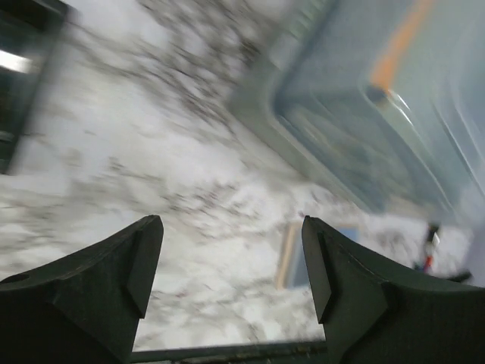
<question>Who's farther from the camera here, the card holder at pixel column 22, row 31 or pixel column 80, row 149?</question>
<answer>Pixel column 80, row 149</answer>
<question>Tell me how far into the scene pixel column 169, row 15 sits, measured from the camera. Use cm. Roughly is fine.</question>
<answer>~29 centimetres</answer>
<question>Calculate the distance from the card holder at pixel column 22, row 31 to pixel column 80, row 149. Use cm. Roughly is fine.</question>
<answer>~11 centimetres</answer>
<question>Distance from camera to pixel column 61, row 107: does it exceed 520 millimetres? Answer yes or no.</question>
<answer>No</answer>
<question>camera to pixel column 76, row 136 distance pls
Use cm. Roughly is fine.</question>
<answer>~28 centimetres</answer>
